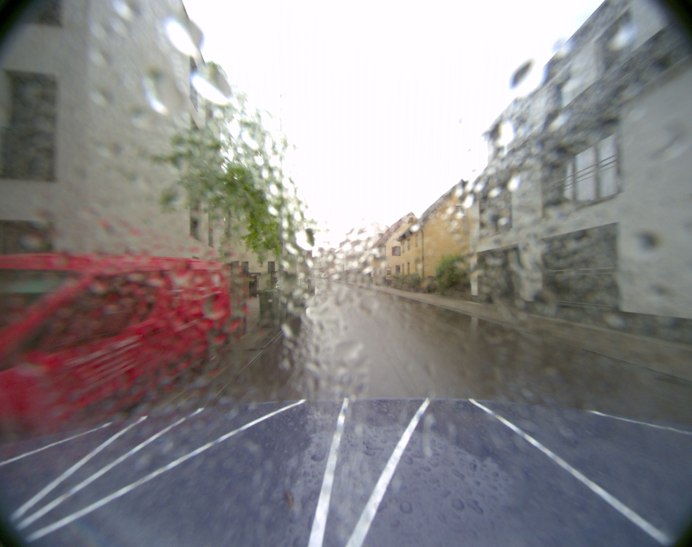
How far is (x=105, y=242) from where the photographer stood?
241 inches

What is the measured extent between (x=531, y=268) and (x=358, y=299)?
33.5 feet

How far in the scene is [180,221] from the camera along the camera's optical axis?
10.5 m

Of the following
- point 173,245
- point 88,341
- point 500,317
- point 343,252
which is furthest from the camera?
point 343,252

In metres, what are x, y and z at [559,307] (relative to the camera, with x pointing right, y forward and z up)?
(6.81, 7.79, -1.01)

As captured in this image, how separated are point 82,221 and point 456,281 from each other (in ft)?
52.2

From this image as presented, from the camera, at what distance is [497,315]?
31.4 ft

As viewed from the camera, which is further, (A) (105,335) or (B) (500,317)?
(B) (500,317)

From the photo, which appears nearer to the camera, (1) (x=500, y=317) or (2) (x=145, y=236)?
(2) (x=145, y=236)

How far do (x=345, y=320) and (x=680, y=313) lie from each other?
796 centimetres

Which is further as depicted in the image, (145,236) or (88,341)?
(145,236)

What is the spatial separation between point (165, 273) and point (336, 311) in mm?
8531

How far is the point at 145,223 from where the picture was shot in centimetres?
788

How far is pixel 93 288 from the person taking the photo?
88.7 inches

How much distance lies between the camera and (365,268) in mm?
51118

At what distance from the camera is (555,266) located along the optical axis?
316 inches

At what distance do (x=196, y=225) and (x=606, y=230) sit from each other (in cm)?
1620

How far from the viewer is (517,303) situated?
1026 centimetres

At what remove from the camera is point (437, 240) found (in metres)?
21.6

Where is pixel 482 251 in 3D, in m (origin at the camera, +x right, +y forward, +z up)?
(6.69, 11.99, 1.20)

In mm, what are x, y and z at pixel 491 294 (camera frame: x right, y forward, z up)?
(7126, 11985, -909)

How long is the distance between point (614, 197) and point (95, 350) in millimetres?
10603

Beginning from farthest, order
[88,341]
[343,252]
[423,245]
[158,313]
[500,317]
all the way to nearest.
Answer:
1. [343,252]
2. [423,245]
3. [500,317]
4. [158,313]
5. [88,341]
